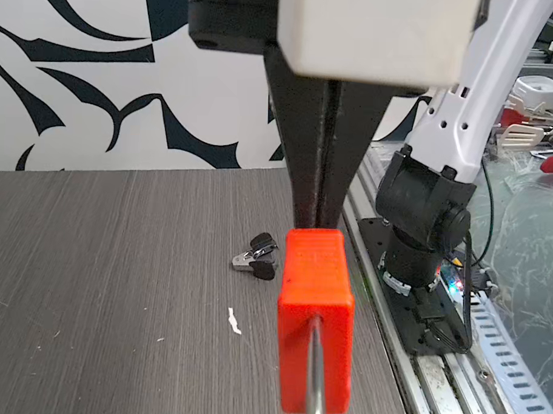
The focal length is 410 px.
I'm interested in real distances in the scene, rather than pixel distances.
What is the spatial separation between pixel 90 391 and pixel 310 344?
13.21 inches

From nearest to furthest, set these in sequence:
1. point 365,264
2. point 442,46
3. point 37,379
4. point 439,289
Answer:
1. point 442,46
2. point 37,379
3. point 439,289
4. point 365,264

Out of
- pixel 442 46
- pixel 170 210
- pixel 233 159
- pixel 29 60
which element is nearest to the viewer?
pixel 442 46

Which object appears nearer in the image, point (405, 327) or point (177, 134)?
point (405, 327)

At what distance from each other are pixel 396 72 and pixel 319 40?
0.014m

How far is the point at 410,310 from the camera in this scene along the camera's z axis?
42.5 centimetres

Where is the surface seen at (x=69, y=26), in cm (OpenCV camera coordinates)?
(-27.6, -22.6, 59.0)

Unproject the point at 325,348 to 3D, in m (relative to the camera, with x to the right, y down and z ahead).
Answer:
(0.014, 0.036, 0.107)

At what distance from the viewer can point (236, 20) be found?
141 millimetres

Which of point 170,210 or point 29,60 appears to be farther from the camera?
point 29,60

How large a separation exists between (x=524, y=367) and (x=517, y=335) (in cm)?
3.8

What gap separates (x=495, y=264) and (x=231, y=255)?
332 mm

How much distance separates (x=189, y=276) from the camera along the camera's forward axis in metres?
0.473

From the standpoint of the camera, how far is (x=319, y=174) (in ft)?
0.495

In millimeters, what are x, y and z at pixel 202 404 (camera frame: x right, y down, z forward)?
(-62, 162, 354)

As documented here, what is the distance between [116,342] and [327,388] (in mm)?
345

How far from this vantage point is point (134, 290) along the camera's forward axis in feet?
1.490

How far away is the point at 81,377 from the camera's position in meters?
0.373

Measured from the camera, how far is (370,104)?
14.3cm

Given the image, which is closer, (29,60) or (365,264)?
(365,264)

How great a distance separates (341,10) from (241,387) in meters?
0.356

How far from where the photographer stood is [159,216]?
1.819ft

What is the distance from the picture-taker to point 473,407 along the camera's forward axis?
351 mm
